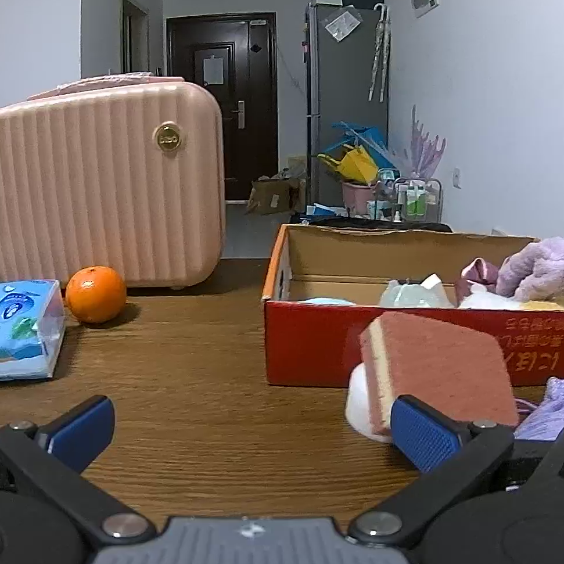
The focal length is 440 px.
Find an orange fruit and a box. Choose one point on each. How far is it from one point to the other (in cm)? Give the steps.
Orange fruit: pixel (96, 293), depth: about 40.8 cm
Box: pixel (312, 342), depth: about 30.4 cm
Offset across the image: about 19.9 cm
Depth offset = 40.8 - 30.4 = 10.4 cm
Distance = sqrt(offset across the image^2 + depth offset^2) = sqrt(19.9^2 + 10.4^2) = 22.5 cm
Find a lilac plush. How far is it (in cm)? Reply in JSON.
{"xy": [538, 272], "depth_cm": 30.4}
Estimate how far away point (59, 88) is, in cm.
47.1
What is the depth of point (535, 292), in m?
0.315
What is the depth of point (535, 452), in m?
0.080
